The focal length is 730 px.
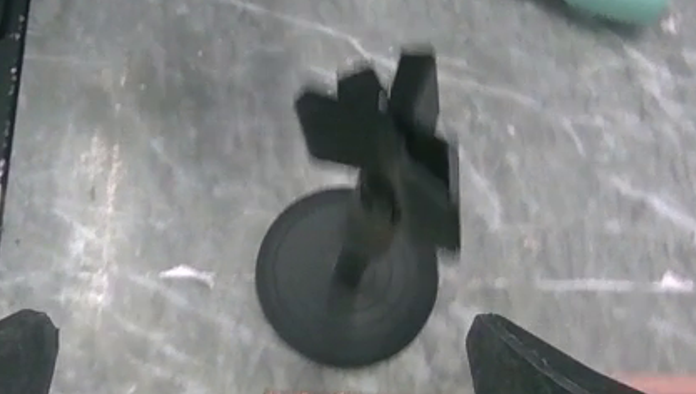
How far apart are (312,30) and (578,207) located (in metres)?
0.207

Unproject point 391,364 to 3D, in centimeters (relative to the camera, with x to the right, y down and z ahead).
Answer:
(2.5, 10.1, 43.2)

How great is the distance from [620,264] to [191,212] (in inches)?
10.58

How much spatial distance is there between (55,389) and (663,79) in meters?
0.436

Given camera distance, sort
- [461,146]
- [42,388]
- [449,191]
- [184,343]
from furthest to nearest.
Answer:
1. [461,146]
2. [184,343]
3. [449,191]
4. [42,388]

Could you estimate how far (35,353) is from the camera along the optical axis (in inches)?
5.40

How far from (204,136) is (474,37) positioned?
0.632 feet

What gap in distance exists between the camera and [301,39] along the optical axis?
49.0cm

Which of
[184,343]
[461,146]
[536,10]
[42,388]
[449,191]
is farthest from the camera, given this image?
[536,10]

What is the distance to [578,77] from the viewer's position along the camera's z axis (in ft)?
1.636

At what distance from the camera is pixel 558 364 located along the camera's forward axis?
0.115 metres

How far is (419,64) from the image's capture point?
0.822ft

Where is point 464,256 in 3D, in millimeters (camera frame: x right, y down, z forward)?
(71, 37, 456)

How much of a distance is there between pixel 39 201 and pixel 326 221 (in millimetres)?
182

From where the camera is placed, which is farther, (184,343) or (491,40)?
(491,40)

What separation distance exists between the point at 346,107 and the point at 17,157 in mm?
292

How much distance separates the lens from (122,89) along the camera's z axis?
1.539 ft

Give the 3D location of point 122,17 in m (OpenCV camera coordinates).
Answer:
(-0.153, -0.121, 0.484)

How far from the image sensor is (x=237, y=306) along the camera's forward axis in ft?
1.423

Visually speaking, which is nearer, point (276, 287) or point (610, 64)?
point (276, 287)

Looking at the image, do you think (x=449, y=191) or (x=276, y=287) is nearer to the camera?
(x=449, y=191)

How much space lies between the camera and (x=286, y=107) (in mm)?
475

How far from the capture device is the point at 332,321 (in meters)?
0.422
